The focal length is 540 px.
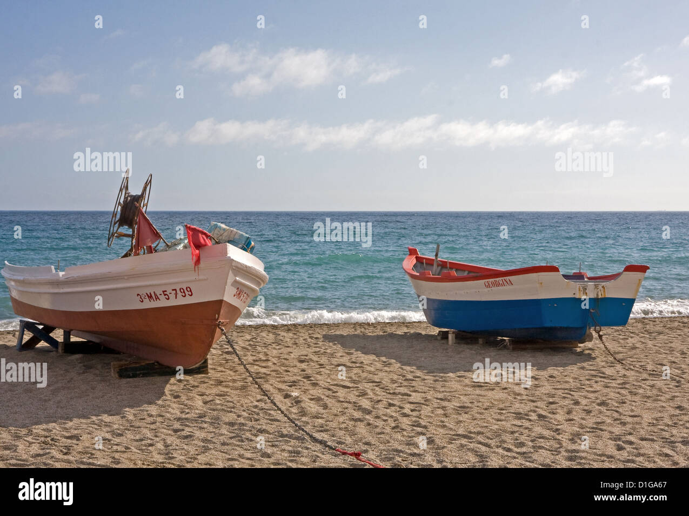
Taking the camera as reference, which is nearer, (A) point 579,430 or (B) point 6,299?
(A) point 579,430

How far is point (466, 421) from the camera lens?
579 centimetres

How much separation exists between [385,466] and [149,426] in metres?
2.55

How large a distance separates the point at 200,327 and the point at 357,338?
4587 mm

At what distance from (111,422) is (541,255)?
98.2 feet

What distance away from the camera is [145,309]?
6.97 meters

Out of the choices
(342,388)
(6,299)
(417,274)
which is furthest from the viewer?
(6,299)

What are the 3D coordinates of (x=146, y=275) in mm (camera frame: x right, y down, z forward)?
(-2471, 219, 6749)

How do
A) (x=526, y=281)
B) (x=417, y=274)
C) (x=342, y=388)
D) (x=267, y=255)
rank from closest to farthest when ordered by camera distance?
1. (x=342, y=388)
2. (x=526, y=281)
3. (x=417, y=274)
4. (x=267, y=255)

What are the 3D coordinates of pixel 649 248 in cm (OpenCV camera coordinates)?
(1936, -63, 3454)

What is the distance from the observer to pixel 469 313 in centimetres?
978

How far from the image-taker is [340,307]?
15.5 m

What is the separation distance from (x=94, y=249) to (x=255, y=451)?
28.8m

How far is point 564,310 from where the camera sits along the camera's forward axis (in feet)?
28.6

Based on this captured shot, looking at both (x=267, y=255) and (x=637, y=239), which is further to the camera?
(x=637, y=239)

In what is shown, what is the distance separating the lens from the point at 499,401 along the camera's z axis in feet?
21.3

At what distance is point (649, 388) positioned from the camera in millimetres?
7026

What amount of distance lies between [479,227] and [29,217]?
6273cm

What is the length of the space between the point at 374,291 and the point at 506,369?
1011 cm

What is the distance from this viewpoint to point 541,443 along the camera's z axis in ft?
16.7

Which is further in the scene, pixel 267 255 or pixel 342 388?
pixel 267 255

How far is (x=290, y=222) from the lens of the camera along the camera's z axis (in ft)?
232

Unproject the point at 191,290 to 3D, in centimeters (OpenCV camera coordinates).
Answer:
(-188, 39, 664)
